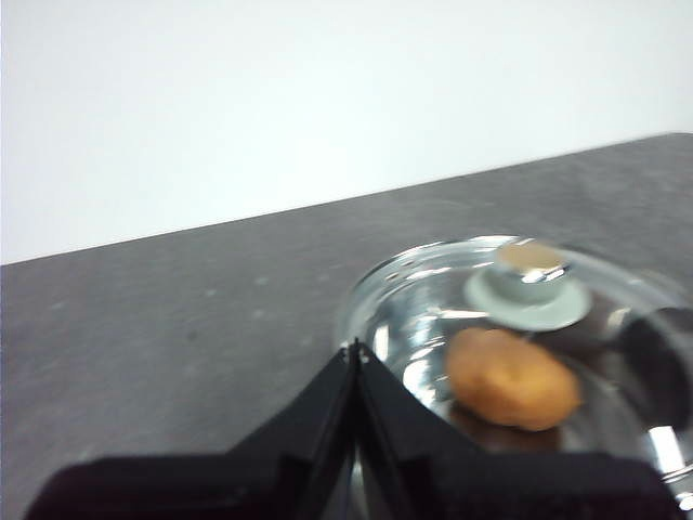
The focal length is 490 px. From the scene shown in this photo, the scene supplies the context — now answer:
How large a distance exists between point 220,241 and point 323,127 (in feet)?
0.79

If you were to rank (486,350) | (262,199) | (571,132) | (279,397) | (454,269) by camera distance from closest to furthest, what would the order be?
(486,350)
(454,269)
(279,397)
(262,199)
(571,132)

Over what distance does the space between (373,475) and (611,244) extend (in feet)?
2.10

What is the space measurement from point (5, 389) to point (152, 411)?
166 mm

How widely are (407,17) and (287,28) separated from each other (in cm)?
18.2

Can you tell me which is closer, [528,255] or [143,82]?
[528,255]

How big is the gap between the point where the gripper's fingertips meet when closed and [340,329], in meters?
0.20

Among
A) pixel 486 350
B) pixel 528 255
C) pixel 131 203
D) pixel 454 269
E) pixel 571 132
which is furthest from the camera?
pixel 571 132

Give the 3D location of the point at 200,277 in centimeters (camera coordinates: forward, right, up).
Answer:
(65.3, -20.4, -2.3)

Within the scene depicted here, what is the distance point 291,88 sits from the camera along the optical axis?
0.73 meters

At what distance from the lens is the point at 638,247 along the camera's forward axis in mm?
632

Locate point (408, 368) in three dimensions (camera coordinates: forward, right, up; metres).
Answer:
(0.392, 0.043, -0.086)

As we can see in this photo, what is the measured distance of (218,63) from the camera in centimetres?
67.7

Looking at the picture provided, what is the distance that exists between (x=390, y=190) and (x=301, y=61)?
272 mm

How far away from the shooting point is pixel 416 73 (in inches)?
30.84

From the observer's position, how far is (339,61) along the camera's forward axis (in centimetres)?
73.2

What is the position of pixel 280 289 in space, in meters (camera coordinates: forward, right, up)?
(0.614, -0.092, -0.037)

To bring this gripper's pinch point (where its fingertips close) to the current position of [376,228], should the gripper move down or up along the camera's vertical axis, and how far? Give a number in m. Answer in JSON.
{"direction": "up", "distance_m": 0.075}

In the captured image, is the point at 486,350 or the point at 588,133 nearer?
the point at 486,350

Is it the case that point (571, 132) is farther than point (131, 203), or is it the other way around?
point (571, 132)

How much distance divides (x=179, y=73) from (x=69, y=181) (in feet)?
0.71

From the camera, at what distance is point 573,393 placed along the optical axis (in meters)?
0.35

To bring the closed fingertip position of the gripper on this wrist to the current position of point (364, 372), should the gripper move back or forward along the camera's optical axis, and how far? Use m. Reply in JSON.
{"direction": "back", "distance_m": 0.021}

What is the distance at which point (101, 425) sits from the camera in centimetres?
45.1

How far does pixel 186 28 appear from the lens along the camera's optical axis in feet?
2.10

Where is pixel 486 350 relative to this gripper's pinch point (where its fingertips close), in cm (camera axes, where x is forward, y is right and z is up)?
(21.8, 9.4, -3.7)

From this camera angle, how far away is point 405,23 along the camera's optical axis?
73.6cm
